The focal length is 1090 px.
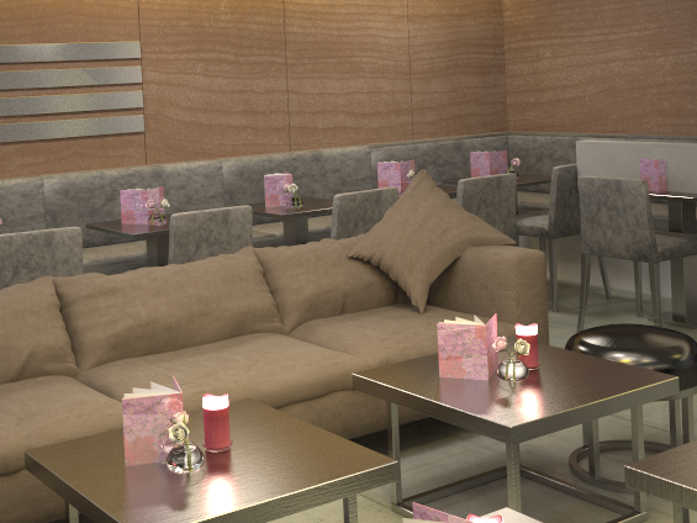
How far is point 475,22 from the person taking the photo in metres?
7.33

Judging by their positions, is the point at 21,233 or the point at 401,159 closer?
the point at 21,233

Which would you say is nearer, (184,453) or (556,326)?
(184,453)

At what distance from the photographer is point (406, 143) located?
6.87 m

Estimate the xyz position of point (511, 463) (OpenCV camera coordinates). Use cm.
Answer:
(42, 51, 296)

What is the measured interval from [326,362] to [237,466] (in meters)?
1.01

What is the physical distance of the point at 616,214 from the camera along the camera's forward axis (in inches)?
204

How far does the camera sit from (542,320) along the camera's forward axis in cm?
411

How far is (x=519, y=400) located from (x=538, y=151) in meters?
4.34

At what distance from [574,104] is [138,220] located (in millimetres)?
3309

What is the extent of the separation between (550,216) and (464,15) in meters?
2.00

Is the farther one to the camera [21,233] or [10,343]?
[21,233]

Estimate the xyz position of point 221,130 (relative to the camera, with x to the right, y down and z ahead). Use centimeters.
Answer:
(-73, -75, 624)

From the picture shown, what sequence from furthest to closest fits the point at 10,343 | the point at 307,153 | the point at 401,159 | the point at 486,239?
the point at 401,159 > the point at 307,153 > the point at 486,239 > the point at 10,343

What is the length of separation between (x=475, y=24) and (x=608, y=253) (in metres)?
2.60

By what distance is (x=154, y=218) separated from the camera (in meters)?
4.92

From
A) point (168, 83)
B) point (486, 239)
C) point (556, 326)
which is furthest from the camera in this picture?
point (168, 83)

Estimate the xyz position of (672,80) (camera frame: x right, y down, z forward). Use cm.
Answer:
(191, -107, 648)

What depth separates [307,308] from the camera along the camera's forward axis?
13.3ft

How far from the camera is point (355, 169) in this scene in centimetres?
664

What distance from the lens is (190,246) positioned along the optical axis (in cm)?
454

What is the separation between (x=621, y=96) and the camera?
6.80 metres

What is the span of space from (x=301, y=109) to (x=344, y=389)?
325cm
